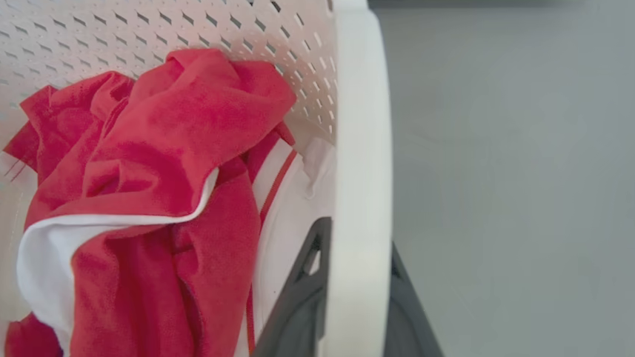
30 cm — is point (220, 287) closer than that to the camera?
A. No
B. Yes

B.

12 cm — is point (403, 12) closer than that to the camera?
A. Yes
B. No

B.

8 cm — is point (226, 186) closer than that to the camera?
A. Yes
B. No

B.

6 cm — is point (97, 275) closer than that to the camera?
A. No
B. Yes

A.

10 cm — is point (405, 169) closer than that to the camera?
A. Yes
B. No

B.

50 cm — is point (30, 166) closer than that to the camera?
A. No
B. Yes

B.

